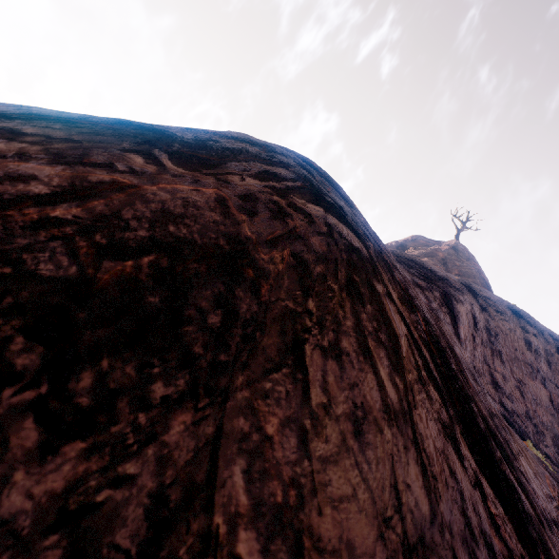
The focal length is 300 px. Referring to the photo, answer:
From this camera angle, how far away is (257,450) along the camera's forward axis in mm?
536

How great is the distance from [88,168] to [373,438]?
940mm

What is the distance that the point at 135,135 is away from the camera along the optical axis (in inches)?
40.5

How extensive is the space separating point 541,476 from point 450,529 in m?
5.85

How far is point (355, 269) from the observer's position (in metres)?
1.02

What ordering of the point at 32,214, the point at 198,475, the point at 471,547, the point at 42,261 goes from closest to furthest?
the point at 198,475
the point at 42,261
the point at 32,214
the point at 471,547

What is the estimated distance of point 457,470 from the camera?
35.4 inches

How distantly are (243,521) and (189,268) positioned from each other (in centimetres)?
46

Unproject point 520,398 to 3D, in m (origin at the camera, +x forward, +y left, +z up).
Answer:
(10.84, -8.51, -4.20)

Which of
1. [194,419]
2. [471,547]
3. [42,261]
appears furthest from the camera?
[471,547]

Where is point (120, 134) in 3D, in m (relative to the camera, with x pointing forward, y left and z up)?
(1.00, 0.53, 0.48)

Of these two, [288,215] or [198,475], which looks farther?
[288,215]

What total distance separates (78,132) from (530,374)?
15738 millimetres

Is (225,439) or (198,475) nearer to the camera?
(198,475)

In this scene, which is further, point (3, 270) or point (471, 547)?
point (471, 547)

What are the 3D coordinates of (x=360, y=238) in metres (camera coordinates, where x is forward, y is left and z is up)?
(1.30, -0.35, 0.18)

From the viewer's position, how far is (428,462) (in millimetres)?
791

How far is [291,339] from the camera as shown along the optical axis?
70 cm

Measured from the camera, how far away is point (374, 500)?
618 mm

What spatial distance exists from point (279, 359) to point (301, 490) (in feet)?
0.77

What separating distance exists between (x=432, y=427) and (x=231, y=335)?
68 cm

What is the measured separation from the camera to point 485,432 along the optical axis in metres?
1.29

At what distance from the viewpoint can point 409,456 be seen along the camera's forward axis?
0.75 m
